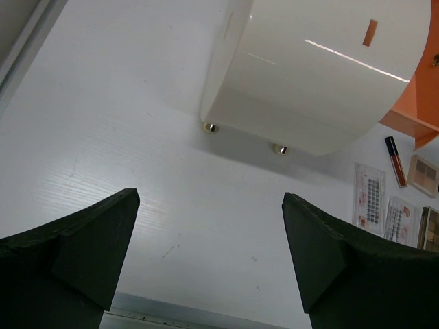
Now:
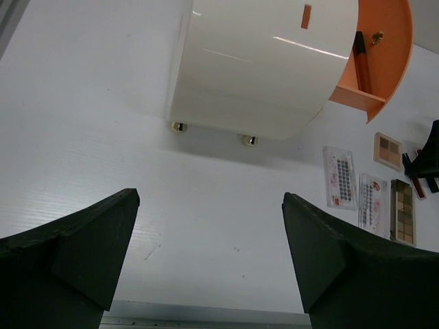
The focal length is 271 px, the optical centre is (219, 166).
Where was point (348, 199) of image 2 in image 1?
[375, 222]
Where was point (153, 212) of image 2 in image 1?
[176, 211]
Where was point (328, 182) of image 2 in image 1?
[357, 201]
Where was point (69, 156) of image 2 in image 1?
[100, 145]
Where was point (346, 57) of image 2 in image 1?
[407, 80]
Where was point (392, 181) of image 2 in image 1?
[424, 208]
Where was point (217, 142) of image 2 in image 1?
[247, 147]
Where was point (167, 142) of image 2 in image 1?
[197, 141]
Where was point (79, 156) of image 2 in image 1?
[110, 146]
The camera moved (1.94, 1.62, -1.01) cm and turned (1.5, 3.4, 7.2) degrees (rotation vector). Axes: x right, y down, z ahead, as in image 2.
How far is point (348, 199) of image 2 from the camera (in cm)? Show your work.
Same point in image 1: (375, 222)
Lens distortion: small
With the camera's turn undone = (375, 222) rotated by (-1.5, -3.4, -7.2) degrees = (361, 209)
Parallax in x = 361 − 348 = 13 px
Pixels from centre = 361 − 219 = 142 px
Depth = (focal length × move right − pixels from centre × move ahead) / parallax = (271 × 1.94 − 142 × (-1.01)) / 13 = (525.74 − (-143.42)) / 13 = 669.16 / 13 = 51.5 cm
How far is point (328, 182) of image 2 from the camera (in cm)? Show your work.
Same point in image 1: (357, 201)
Lens distortion: small
With the camera's turn undone = (357, 201) rotated by (-1.5, -3.4, -7.2) degrees = (341, 191)
Parallax in x = 341 − 328 = 13 px
Pixels from centre = 341 − 219 = 122 px
Depth = (focal length × move right − pixels from centre × move ahead) / parallax = (271 × 1.94 − 122 × (-1.01)) / 13 = (525.74 − (-123.22)) / 13 = 648.96 / 13 = 49.9 cm
